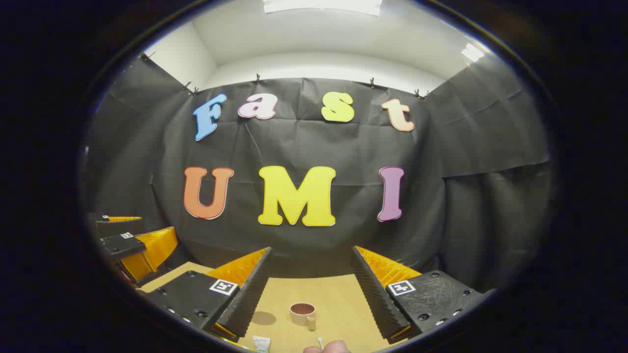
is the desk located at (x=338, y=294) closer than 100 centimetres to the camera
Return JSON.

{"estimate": true}

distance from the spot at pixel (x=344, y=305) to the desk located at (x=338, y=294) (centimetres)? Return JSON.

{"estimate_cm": 9.9}

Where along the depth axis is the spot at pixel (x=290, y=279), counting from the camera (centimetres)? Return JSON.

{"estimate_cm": 73.5}

